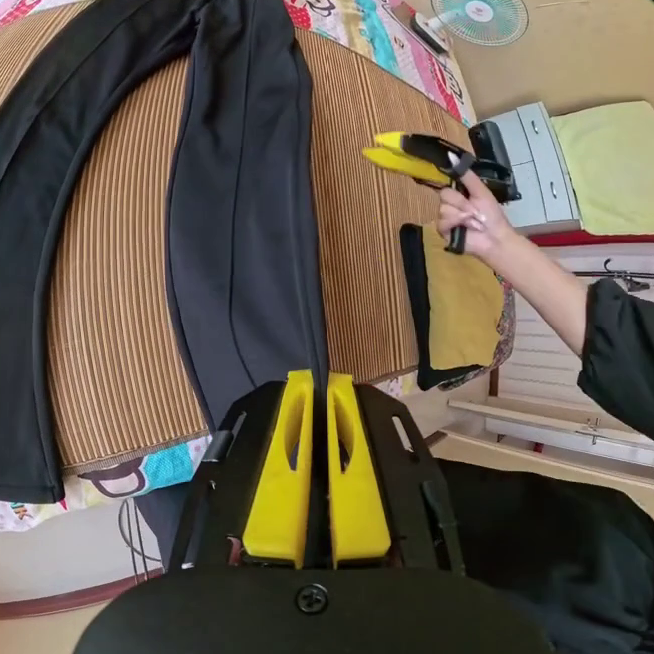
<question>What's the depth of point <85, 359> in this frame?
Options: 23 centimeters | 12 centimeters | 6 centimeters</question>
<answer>23 centimeters</answer>
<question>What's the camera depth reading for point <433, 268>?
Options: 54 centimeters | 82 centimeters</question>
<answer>54 centimeters</answer>
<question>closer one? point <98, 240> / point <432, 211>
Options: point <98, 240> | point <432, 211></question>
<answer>point <98, 240></answer>
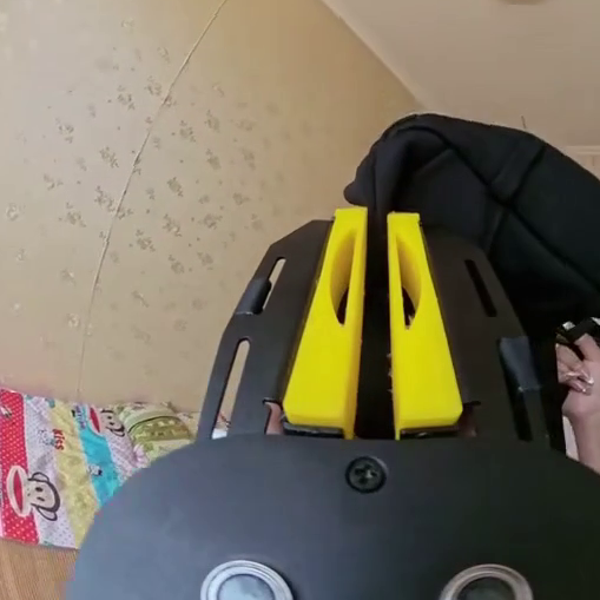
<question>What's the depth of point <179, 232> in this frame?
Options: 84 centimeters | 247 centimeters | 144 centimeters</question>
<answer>144 centimeters</answer>
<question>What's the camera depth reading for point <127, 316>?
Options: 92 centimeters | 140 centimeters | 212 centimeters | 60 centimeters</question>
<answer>140 centimeters</answer>
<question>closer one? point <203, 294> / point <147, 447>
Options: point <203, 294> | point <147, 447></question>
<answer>point <147, 447></answer>
